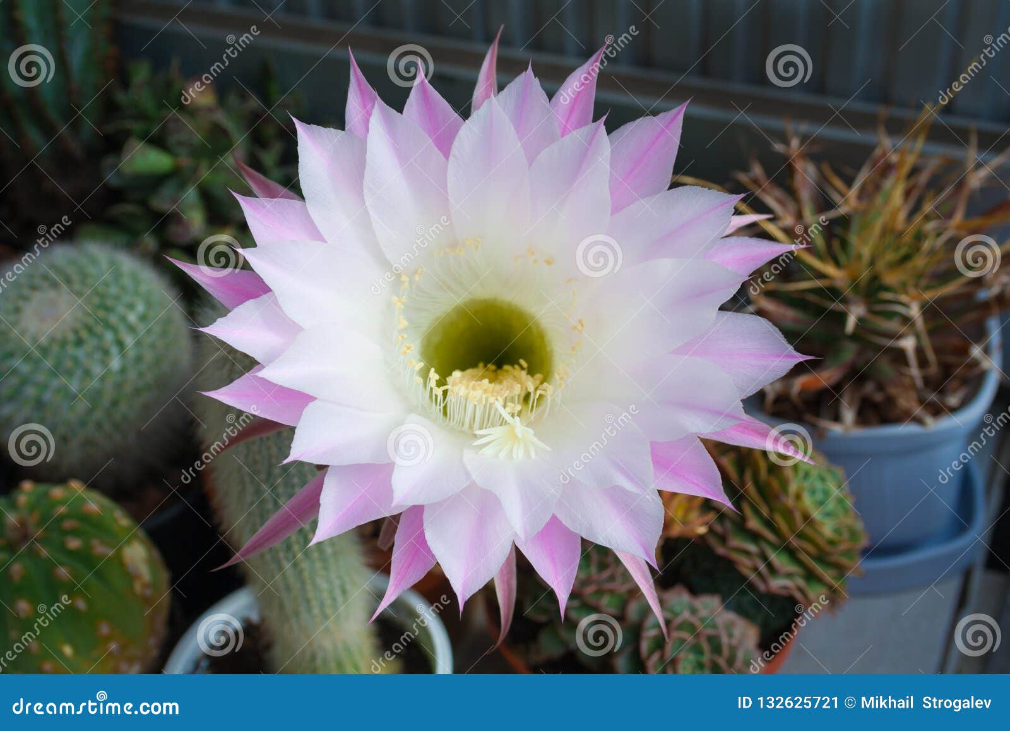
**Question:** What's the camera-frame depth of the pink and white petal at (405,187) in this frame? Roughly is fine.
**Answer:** About 28 cm

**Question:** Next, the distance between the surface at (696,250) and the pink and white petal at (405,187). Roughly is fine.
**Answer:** About 6 cm

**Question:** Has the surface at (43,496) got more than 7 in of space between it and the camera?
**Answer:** Yes

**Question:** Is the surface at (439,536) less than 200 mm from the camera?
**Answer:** No

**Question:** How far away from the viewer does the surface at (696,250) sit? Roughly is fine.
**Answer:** About 27 cm

